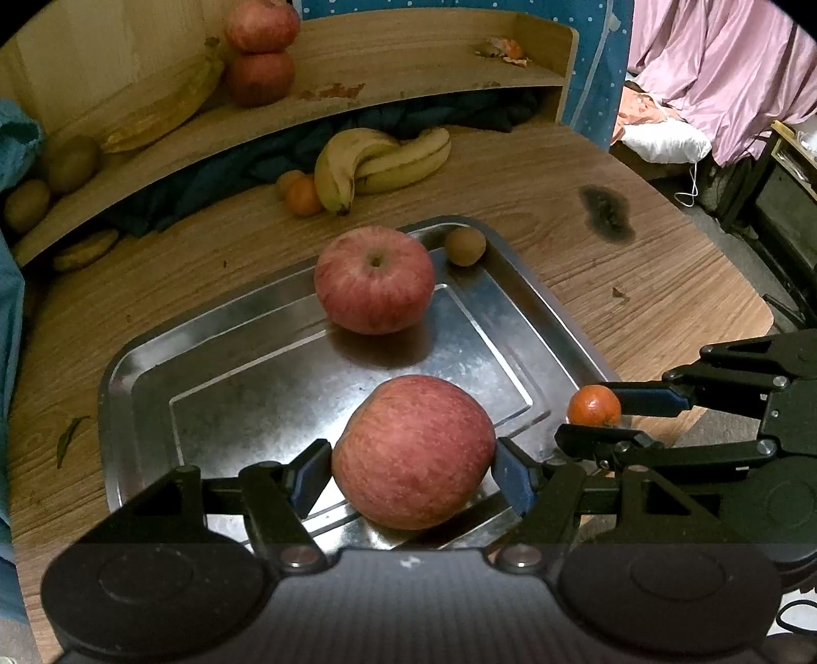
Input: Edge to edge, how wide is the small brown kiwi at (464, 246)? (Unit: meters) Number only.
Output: 0.029
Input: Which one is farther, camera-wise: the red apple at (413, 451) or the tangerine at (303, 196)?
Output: tangerine
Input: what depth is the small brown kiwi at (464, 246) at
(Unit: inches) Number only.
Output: 9.9
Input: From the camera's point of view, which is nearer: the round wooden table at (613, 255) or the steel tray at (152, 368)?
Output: steel tray
